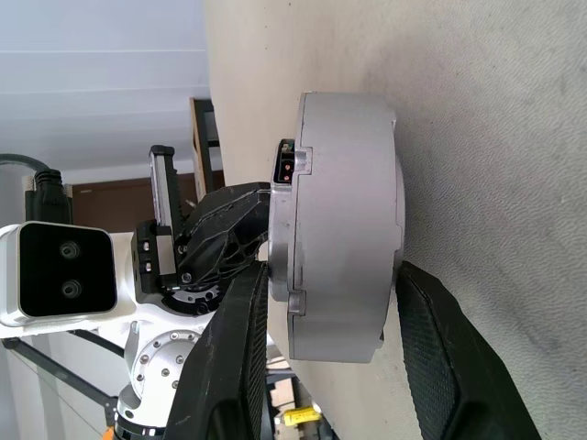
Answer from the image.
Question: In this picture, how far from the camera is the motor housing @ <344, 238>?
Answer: approx. 8.2 cm

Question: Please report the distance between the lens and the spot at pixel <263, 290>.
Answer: approx. 8.1 cm

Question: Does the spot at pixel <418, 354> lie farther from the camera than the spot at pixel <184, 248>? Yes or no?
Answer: no

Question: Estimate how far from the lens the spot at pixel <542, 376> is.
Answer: approx. 8.4 cm

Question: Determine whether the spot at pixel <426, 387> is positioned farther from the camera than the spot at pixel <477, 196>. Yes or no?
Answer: no

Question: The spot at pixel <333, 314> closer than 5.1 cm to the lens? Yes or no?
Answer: no

